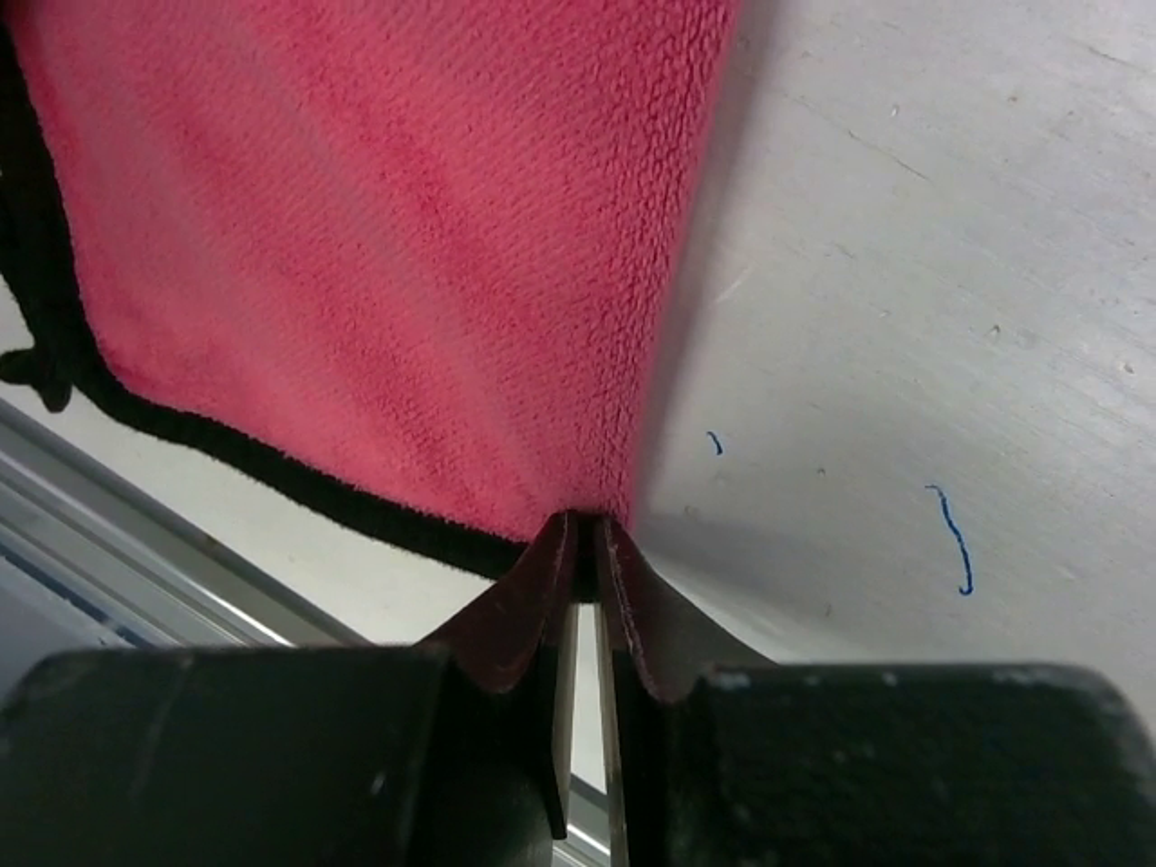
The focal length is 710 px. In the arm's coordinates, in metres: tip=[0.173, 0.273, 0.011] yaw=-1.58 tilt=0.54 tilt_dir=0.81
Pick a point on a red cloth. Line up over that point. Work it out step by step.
Red cloth: pixel (380, 230)
Where the gripper would land: (593, 520)
Gap right in the image ≈ -0.037 m
Gap up in the image ≈ 0.060 m
Image right, in the arm's axes = (cos(yaw), sin(yaw)) = (cos(-1.58), sin(-1.58)) = (-0.009, -1.000)
Image up, in the arm's axes = (-sin(yaw), cos(yaw)) = (1.000, -0.009)
Move = gap right * image right + gap up * image up = -0.037 * (-0.009, -1.000) + 0.060 * (1.000, -0.009) = (0.060, 0.036) m
Target = tip + move = (0.173, 0.273) + (0.060, 0.036) = (0.233, 0.309) m
Distance to move = sqrt(0.060^2 + 0.036^2) = 0.070 m
Lined up already (within 0.02 m)? 0.070 >= 0.02, so no
